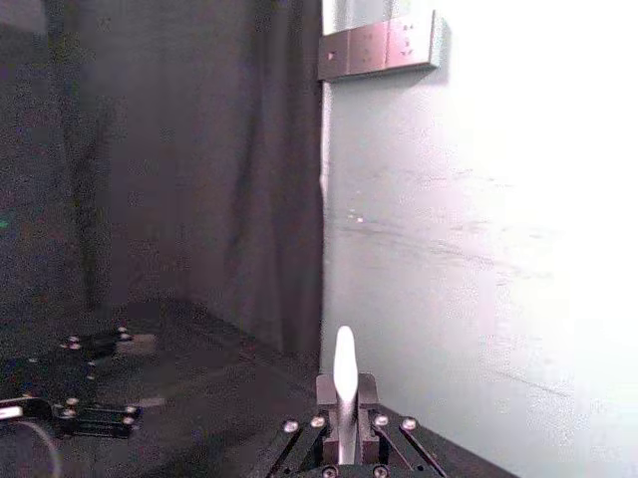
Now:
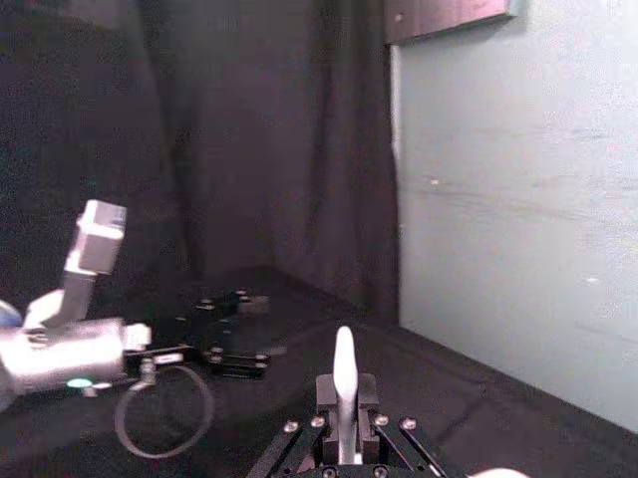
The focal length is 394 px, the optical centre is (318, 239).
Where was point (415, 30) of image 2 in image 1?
[345, 69]
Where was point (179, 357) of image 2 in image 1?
[19, 411]
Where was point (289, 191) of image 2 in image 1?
[209, 219]
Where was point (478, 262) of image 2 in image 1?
[400, 303]
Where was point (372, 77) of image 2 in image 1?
[303, 109]
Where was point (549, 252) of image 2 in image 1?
[467, 296]
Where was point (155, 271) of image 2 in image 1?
[39, 300]
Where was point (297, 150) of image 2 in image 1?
[220, 177]
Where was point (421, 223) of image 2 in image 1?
[345, 261]
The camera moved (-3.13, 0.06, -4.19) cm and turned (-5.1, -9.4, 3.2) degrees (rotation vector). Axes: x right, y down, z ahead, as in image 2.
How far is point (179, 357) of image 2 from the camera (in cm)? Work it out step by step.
Match in image 1: (19, 411)
Lens distortion: small
With the camera's turn undone = (19, 411) rotated by (5.1, 9.4, -3.2) degrees = (125, 369)
Shift in x = 125 - 179 = -54 px
Pixels from centre = 125 - 318 = -193 px
Depth = (focal length · move right - pixels from centre · move ahead) / shift = (394 · (-3.13) - (-193) · (-4.19)) / (-54) = (-1233.22 - 808.67) / (-54) = -2041.89 / (-54) = 37.8 cm
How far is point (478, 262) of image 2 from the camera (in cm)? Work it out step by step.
Match in image 1: (400, 303)
Lens distortion: small
With the camera's turn undone = (400, 303) rotated by (5.1, 9.4, -3.2) degrees = (472, 263)
Shift in x = 472 - 478 = -6 px, too small to triangulate
Depth ≈ 81.3 cm
